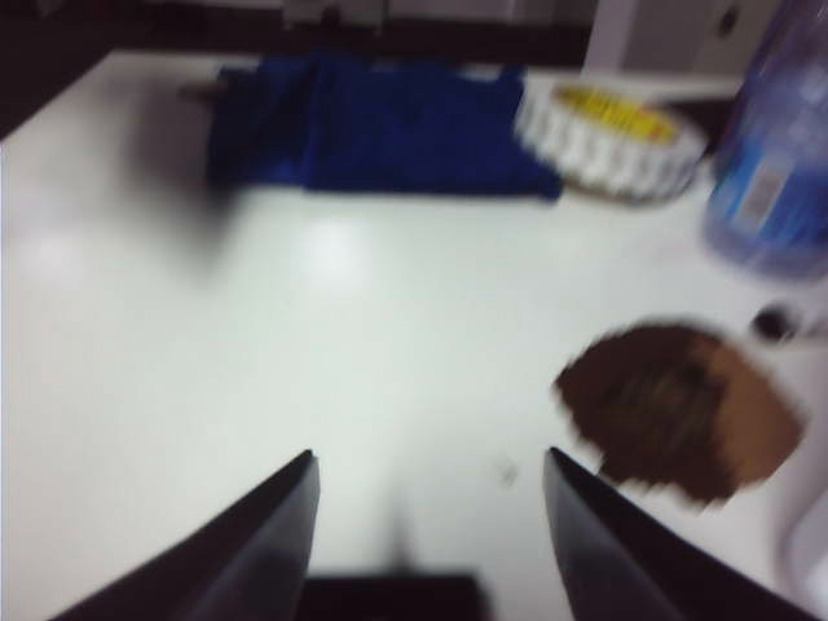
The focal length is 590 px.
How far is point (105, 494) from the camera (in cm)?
18.2
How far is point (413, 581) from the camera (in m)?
0.16
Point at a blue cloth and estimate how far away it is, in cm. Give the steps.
Position in the image: (320, 122)
Edge pixels: (214, 117), (513, 131)
Size in the image = √((513 − 214)² + (131 − 117)²) = 299 px
Physical size ≈ 19.4 cm
Depth = focal length × physical size ÷ size in the image = 590 × 19.4 ÷ 299 = 38.3 cm
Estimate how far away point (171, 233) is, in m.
0.30
